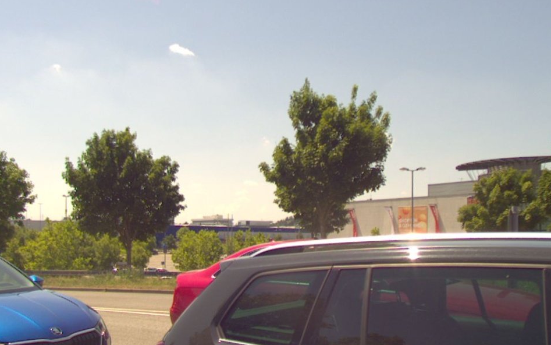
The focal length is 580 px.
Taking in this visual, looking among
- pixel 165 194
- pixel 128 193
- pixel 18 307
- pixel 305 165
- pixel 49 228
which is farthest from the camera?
pixel 49 228

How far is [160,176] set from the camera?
113 feet

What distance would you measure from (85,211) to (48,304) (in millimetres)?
30272

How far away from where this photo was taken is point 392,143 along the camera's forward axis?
84.8 feet

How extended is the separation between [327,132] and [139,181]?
528 inches

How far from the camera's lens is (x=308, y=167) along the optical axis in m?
23.6

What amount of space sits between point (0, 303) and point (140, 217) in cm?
2946

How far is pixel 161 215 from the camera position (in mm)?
34020

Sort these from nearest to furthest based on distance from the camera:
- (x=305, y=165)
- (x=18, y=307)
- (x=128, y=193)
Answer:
(x=18, y=307), (x=305, y=165), (x=128, y=193)

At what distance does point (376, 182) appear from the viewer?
25.0m

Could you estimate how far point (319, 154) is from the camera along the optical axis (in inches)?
935

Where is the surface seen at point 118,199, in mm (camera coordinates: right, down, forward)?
(-9458, 1545, 34243)

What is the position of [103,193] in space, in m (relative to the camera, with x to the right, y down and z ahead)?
(-9.99, 1.17, 33.05)

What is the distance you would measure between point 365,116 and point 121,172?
15.0 metres

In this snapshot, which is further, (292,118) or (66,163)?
(66,163)

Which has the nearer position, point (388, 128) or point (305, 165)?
point (305, 165)

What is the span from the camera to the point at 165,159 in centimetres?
3604

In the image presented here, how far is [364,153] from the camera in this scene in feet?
81.0

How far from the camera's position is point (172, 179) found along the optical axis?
35662mm

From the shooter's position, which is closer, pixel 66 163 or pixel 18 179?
pixel 66 163

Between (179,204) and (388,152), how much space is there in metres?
14.6

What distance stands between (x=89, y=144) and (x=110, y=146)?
1214 millimetres

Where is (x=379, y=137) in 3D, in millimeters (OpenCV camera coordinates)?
(4189, -1338, 24439)
